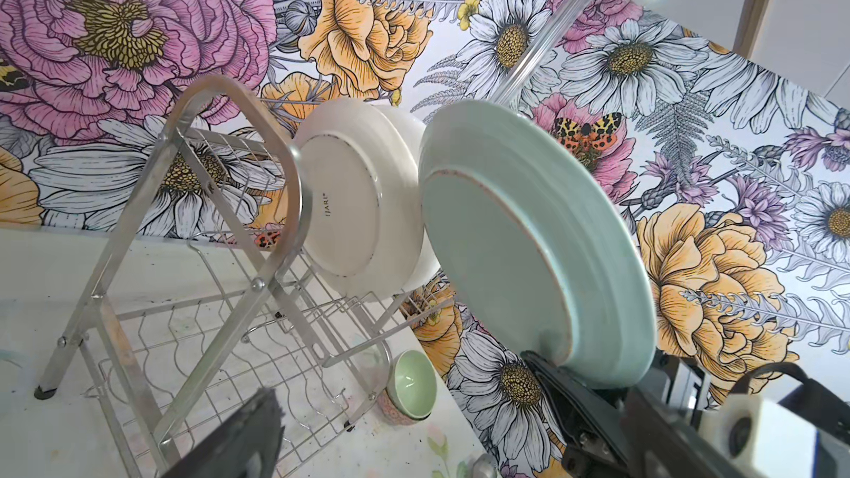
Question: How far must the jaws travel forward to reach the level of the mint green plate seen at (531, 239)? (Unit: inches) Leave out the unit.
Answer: 3.9

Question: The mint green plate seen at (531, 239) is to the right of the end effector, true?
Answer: Yep.

